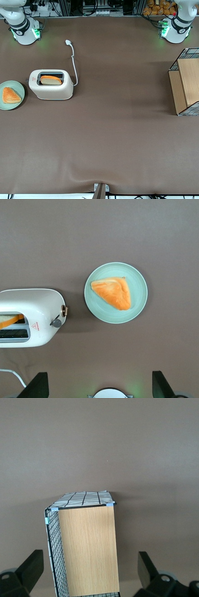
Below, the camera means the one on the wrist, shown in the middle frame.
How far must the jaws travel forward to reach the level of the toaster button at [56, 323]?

Close to 30.7 cm.

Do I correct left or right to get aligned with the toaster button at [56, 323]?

Left, no doubt.

